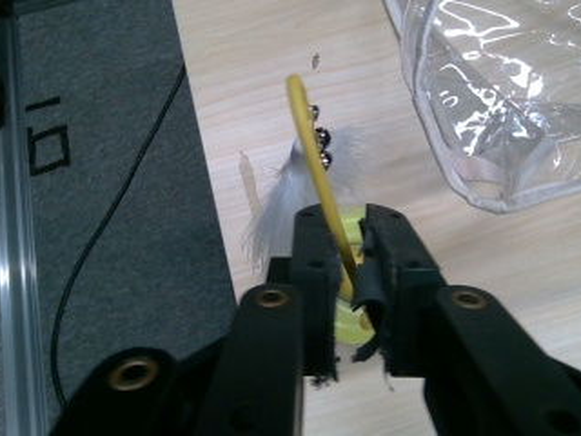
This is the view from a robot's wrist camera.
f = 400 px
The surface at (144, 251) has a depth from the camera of 100.7 cm.
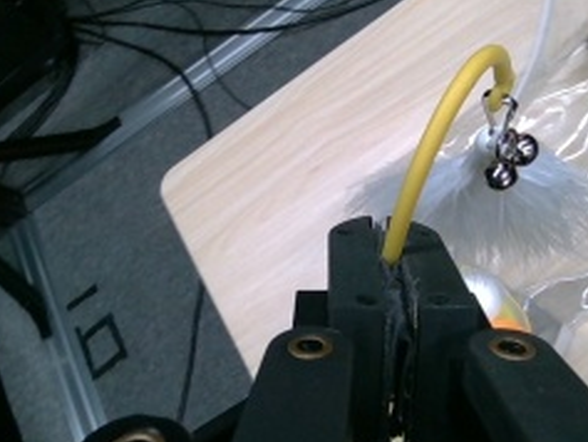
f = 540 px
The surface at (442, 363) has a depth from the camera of 8.4 cm.
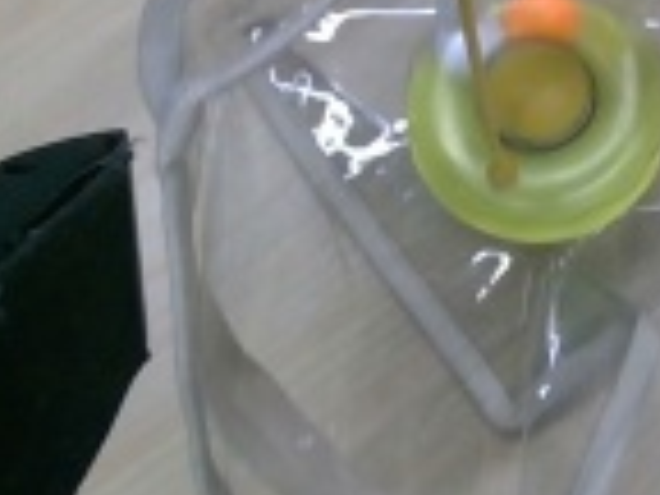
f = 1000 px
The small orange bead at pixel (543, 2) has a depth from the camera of 31.2 cm.
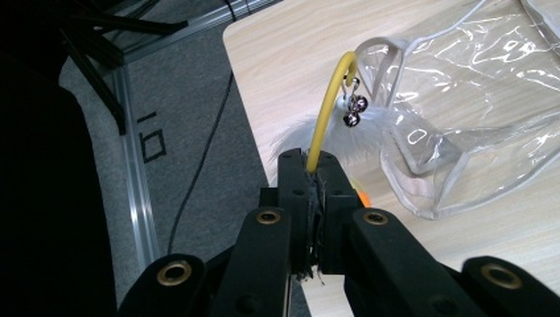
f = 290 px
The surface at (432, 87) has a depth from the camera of 41.2 cm.
